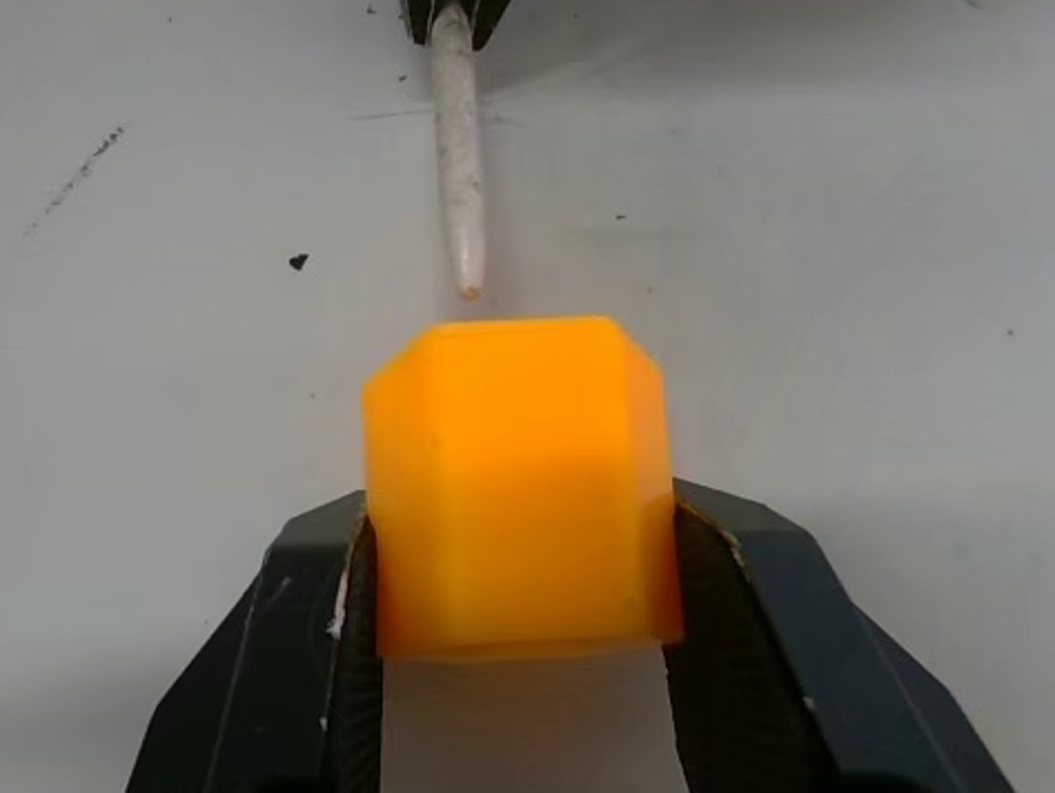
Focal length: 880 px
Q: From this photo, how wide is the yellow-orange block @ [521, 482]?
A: 3.0 cm
